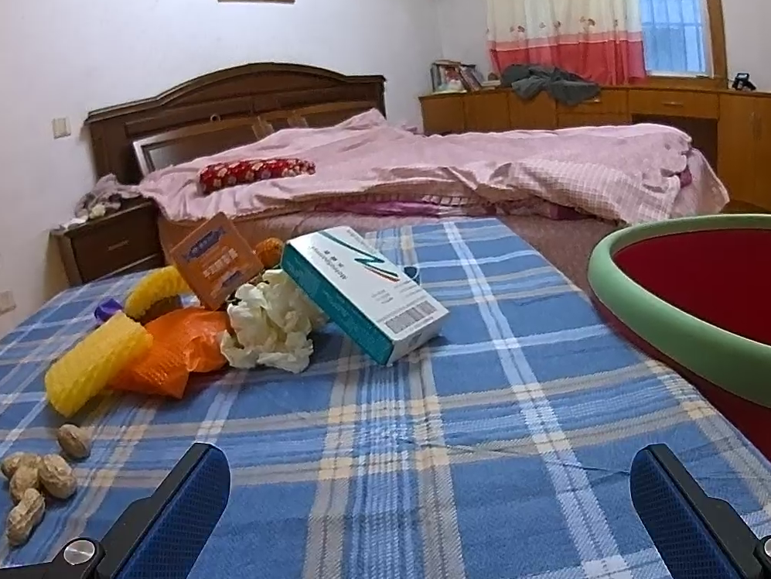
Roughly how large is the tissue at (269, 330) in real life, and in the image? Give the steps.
Real span ≈ 5.3 cm
Opposite edges: (255, 366), (290, 279)
Span in pixels = √((290 - 255)² + (366 - 279)²) = 94 px
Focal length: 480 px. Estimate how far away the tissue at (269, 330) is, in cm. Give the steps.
Distance from the camera = focal length · real span / span in pixels = 480 · 5.3 / 94 = 27.1 cm
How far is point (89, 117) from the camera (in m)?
1.620
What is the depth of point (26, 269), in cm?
150.8
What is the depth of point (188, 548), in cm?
8.2
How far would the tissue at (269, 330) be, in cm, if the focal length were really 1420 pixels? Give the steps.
Distance from the camera = focal length · real span / span in pixels = 1420 · 5.3 / 94 = 80.1 cm
